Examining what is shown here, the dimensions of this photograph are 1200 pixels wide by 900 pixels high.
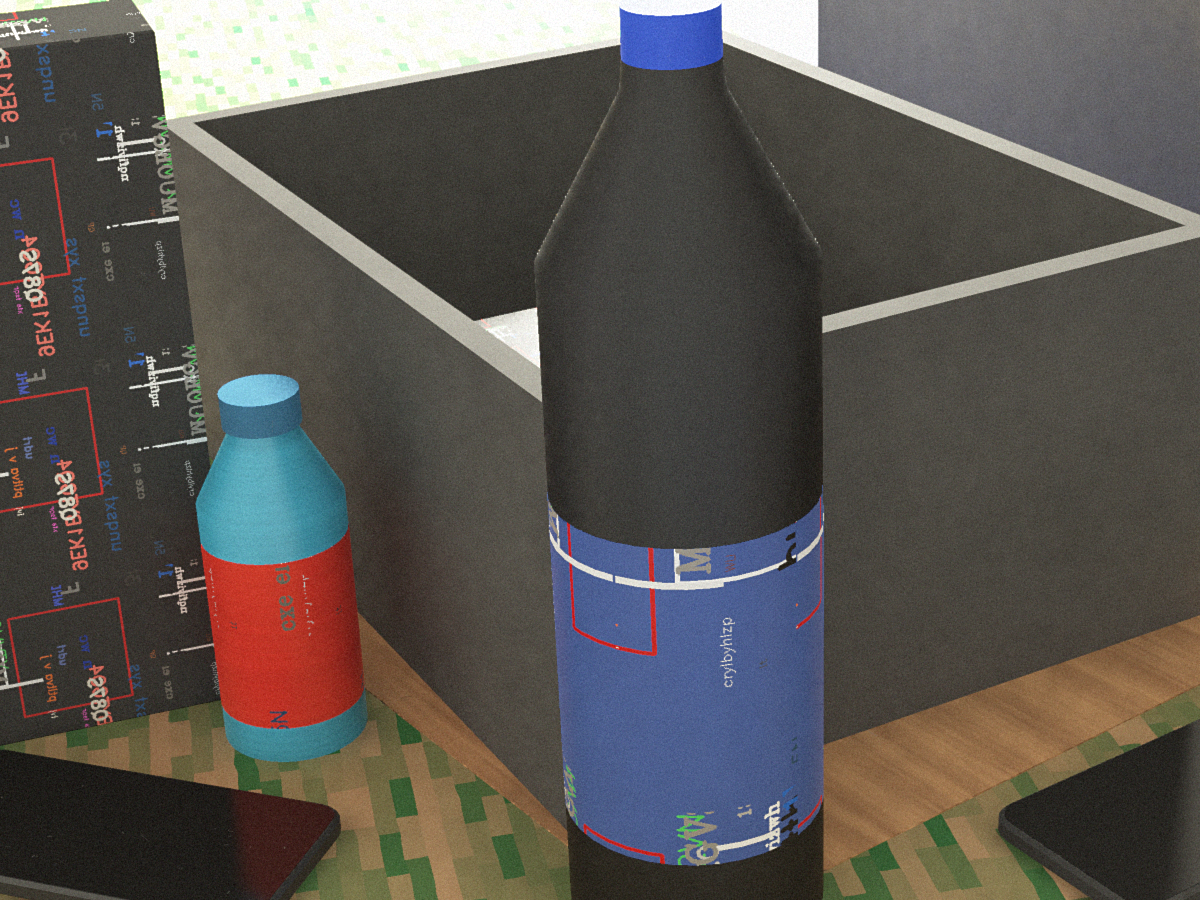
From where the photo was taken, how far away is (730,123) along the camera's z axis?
2.175 feet

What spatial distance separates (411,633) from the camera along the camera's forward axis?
0.925 meters

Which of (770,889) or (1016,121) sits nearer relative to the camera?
(770,889)

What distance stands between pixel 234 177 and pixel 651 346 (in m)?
0.385

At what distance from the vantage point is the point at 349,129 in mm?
1109

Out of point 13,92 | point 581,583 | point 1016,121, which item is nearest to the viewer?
point 581,583

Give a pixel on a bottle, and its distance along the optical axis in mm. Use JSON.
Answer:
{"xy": [280, 580], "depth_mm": 843}

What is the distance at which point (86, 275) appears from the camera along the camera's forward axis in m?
0.833

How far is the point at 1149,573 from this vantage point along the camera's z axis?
3.030 feet

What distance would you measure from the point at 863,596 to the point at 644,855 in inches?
6.39

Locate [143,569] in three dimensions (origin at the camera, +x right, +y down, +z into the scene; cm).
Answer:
(-17.8, 4.7, 88.6)

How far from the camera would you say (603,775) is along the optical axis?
73.3 cm

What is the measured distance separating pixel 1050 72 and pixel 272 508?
46.17 inches

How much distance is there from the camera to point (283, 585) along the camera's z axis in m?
0.844

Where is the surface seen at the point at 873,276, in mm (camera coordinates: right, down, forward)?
(131, -83, 1088)

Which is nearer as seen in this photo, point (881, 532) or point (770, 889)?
point (770, 889)

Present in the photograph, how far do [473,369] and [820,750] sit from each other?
18.0 cm

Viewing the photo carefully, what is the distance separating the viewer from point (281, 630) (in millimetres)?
852
